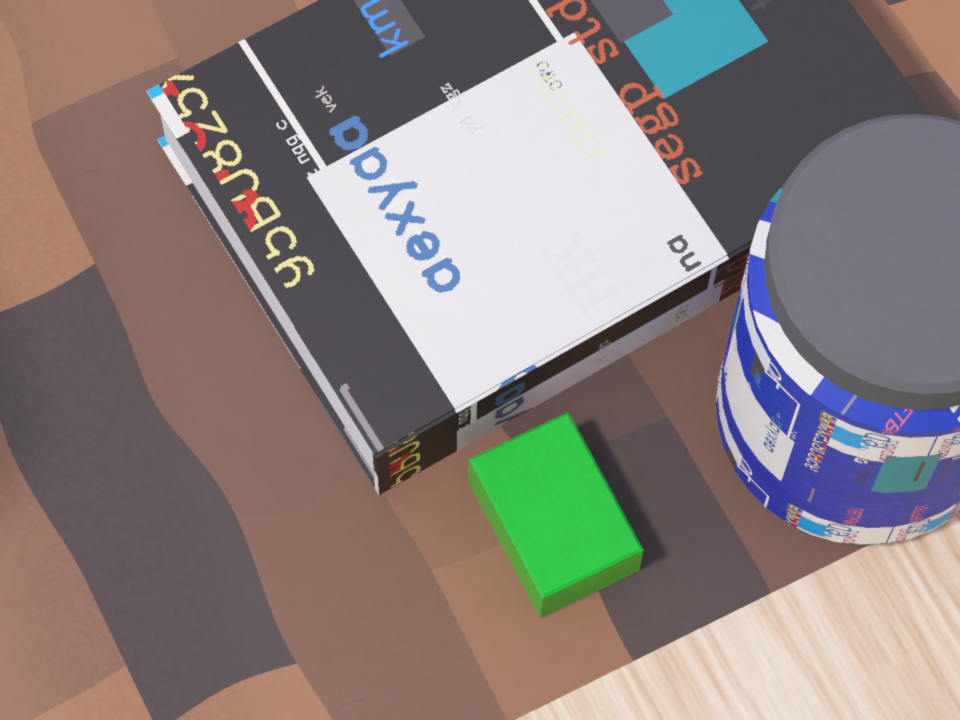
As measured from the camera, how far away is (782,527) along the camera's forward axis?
0.775 m

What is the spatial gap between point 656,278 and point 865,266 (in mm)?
101

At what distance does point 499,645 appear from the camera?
762 mm

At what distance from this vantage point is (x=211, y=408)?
2.578ft

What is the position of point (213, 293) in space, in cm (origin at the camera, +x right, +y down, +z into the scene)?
(-7.5, -1.9, 79.8)

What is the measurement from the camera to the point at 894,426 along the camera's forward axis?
68.1cm

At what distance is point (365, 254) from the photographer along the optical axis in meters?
0.768

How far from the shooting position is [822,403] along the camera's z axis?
2.244 feet

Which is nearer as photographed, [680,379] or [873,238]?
[873,238]

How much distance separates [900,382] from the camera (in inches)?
26.19

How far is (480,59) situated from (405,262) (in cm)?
6.5

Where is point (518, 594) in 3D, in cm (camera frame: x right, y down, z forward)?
(1.0, 6.3, 76.7)

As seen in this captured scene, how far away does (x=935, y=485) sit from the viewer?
72.5 cm

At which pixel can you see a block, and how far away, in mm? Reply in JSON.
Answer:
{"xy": [554, 515], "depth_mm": 754}

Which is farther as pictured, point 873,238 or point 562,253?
point 562,253

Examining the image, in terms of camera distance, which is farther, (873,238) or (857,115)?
(857,115)

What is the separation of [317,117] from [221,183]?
0.033m

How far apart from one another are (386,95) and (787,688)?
0.195 m
